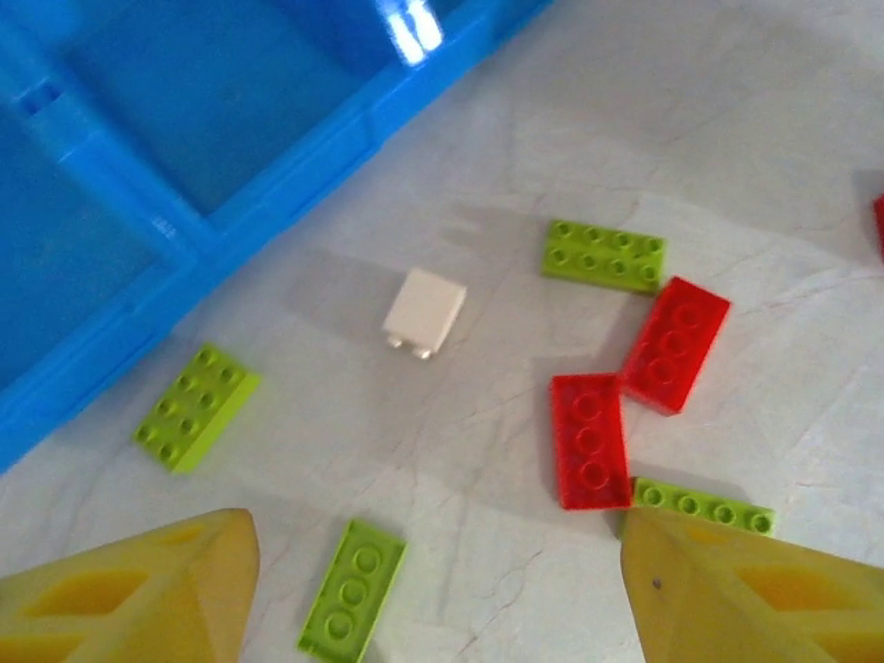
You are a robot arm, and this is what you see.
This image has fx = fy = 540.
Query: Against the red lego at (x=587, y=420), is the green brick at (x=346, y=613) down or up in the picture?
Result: Down
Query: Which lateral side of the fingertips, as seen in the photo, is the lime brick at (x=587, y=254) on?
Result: Right
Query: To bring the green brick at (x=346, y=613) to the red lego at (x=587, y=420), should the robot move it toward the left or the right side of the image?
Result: Right
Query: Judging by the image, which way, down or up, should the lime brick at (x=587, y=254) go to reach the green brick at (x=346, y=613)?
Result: Down
